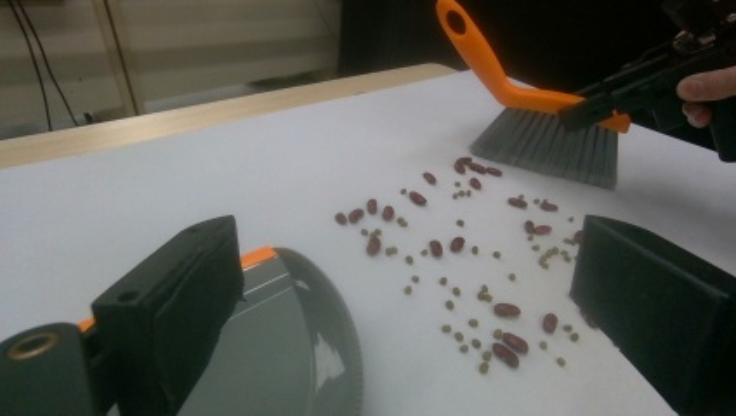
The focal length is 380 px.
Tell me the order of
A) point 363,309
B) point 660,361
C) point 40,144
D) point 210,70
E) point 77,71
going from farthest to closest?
point 210,70 > point 77,71 > point 40,144 > point 363,309 > point 660,361

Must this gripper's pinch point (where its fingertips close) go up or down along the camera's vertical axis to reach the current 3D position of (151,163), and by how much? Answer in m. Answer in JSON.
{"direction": "up", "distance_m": 0.045}

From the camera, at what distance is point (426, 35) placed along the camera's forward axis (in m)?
1.310

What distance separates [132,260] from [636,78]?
1.370ft

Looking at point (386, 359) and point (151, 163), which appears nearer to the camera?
point (386, 359)

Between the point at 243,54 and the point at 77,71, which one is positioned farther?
the point at 243,54

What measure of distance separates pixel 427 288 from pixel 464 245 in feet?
0.180

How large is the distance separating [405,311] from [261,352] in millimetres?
85

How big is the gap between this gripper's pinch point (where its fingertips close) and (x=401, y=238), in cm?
16.8

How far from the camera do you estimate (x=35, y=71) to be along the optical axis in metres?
1.039

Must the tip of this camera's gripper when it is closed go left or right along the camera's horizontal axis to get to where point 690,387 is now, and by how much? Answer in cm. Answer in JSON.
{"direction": "right", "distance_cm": 4.4}

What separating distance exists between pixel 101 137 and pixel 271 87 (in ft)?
4.351

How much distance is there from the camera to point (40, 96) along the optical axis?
41.96 inches

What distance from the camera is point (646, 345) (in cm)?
7.1

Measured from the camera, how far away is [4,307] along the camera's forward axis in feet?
0.654

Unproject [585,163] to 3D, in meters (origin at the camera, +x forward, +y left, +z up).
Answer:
(0.393, -0.228, 0.047)

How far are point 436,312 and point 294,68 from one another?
5.197ft

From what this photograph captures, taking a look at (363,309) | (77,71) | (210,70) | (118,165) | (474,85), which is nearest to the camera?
(363,309)

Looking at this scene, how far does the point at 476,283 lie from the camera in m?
0.251

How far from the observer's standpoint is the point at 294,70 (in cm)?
162.7

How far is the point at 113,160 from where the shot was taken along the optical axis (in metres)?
0.315

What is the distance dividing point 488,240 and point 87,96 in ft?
4.533

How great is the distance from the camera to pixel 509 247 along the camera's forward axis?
0.285 meters

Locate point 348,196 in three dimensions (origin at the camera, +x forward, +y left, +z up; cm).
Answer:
(31.3, 1.7, 0.9)

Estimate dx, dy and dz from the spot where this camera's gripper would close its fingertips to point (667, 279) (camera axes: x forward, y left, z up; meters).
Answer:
(-0.047, -0.044, -0.005)

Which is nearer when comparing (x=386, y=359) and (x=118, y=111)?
(x=386, y=359)

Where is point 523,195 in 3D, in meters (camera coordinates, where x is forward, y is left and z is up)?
(0.346, -0.143, 0.012)
